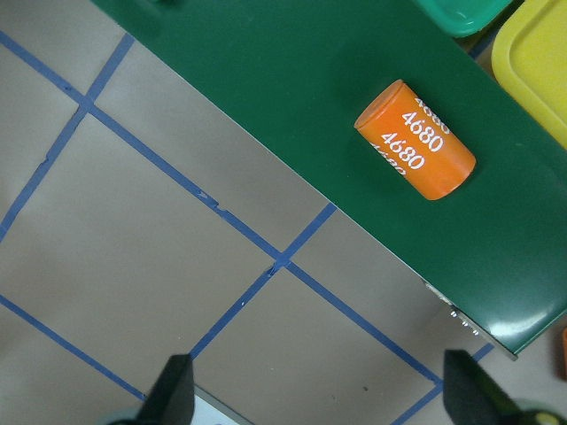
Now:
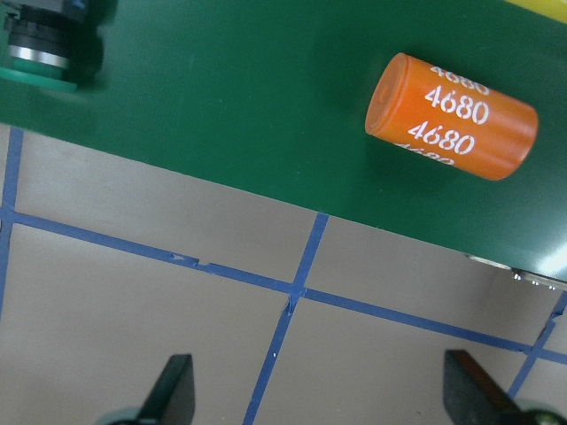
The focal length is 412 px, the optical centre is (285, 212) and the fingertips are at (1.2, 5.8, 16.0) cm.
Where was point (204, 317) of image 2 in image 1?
[201, 250]
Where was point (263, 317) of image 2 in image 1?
[247, 270]
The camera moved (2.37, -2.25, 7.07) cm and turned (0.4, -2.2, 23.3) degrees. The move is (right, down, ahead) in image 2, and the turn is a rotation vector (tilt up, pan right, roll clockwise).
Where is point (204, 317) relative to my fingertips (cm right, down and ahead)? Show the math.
In image 1: (201, 250)
Lens distortion: small
Corrected for the turn = (201, 250) rotated by (-0.4, 2.2, -23.3) degrees = (239, 279)
Parallax in y = 279 − 317 = -38 px
Pixels from centre = 279 − 212 = 67 px
Depth = (focal length × move down − pixels from centre × move ahead) ÷ parallax = (412 × (-2.25) − 67 × 7.07) ÷ (-38) = (-927 − 473.69) ÷ (-38) = -1400.69 ÷ (-38) = 36.9 cm
Right of the camera = (x − centre x) × depth ÷ focal length = (204 − 285) × 36.9 ÷ 412 = -7.3 cm
Down from the camera = (y − centre y) × depth ÷ focal length = (317 − 212) × 36.9 ÷ 412 = 9.4 cm
Offset = (right, down, depth) − fingertips = (-7.3, 9.4, 36.9) − (1.2, 5.8, 16.0) = (-8.5, 3.6, 20.9) cm
Is that point where the fingertips would close? no
